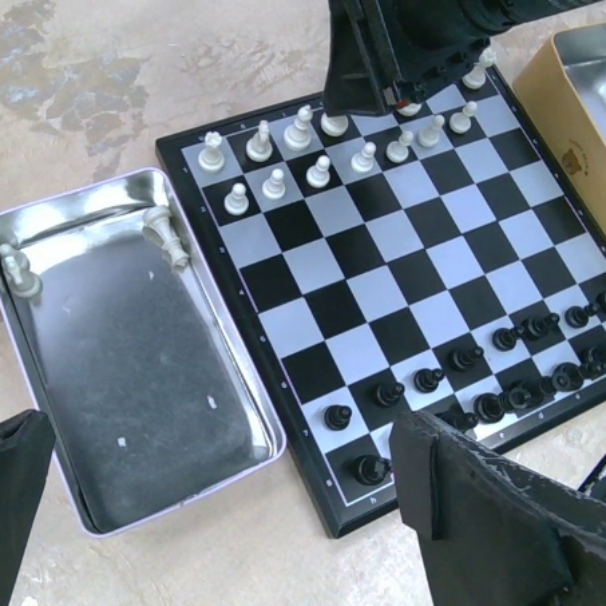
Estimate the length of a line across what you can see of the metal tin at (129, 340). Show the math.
Actual span ≈ 19.5 cm
Edges: (74, 192), (190, 500)
Apparent span = √((190 - 74)² + (500 - 192)²) = 329 px
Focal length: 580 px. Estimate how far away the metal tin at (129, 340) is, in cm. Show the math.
Distance from the camera = focal length · actual span / apparent span = 580 · 19.5 / 329 = 34.4 cm
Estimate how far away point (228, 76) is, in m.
0.438
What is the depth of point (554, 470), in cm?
37.6
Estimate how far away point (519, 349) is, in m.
0.381
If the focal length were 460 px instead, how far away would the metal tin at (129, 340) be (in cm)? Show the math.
Distance from the camera = focal length · actual span / apparent span = 460 · 19.5 / 329 = 27.3 cm
